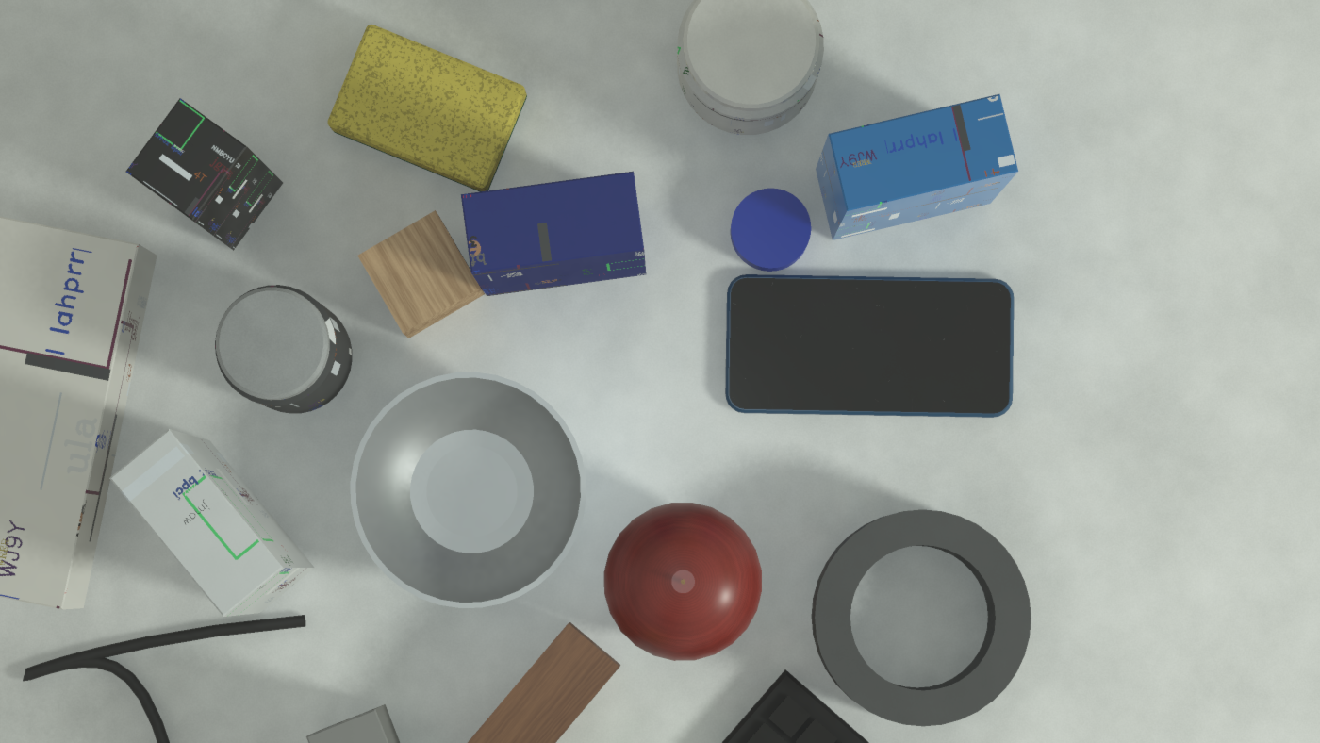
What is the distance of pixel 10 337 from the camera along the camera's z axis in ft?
6.45

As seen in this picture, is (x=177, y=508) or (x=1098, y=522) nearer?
(x=177, y=508)

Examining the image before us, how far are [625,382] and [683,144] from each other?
0.433ft

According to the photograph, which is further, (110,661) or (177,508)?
(110,661)

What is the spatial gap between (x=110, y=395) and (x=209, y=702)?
0.586 feet

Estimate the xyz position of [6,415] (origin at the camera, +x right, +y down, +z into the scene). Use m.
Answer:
(-0.339, 0.023, 1.965)

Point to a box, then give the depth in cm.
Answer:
(206, 173), 186.6 cm

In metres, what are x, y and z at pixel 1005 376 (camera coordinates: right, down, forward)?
(0.185, 0.003, 2.028)

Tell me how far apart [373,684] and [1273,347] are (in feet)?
1.69

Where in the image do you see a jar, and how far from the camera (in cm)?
(283, 349), 191.1 cm

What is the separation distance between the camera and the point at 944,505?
6.668 feet

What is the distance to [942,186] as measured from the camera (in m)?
1.87

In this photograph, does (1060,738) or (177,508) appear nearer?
(177,508)

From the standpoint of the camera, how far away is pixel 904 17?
2.05 meters

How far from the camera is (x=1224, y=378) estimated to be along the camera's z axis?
203.6cm

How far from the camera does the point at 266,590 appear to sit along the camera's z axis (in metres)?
1.92

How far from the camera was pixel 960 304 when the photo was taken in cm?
203.0

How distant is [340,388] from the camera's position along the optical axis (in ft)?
6.65

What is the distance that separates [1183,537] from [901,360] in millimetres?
179
